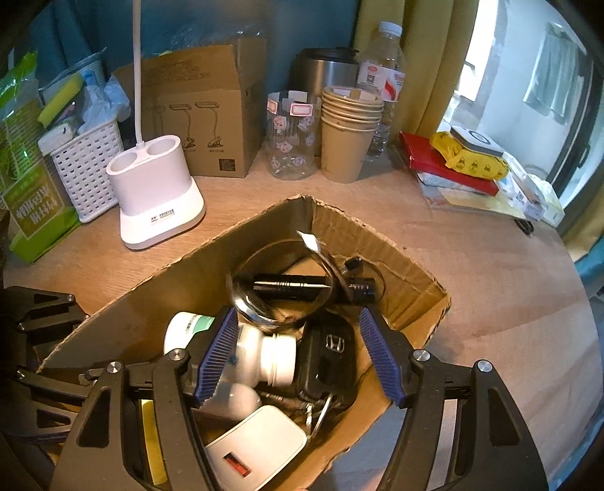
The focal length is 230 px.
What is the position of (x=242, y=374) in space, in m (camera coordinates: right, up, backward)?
(-0.029, -0.067, -0.107)

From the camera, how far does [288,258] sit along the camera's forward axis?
0.183 m

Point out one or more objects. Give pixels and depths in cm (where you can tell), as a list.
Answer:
- black car key (328, 355): 12.3 cm
- steel flask (325, 76): 23.8 cm
- black flashlight (291, 283): 16.0 cm
- white charger (257, 450)
- white basket (87, 166)
- brown carton (211, 113): 21.7 cm

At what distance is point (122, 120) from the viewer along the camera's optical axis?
20.3cm

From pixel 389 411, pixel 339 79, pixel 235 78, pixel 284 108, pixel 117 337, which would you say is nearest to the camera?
pixel 117 337

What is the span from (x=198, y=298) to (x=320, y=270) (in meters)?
0.100

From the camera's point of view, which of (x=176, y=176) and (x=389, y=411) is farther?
(x=176, y=176)

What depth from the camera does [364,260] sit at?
15.8 centimetres

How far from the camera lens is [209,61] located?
15.7 cm

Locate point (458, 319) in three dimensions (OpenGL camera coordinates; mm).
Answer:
(150, -68, -173)

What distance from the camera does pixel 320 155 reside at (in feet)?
0.941

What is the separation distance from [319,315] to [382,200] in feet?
0.620

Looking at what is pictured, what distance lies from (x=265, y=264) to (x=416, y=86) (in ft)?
1.171

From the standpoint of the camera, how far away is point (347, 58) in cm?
22.4

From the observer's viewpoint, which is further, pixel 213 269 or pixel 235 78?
pixel 235 78

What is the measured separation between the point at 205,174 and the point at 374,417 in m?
0.309

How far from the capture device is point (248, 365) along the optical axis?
0.109 meters

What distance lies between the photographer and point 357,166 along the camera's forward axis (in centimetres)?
27.4
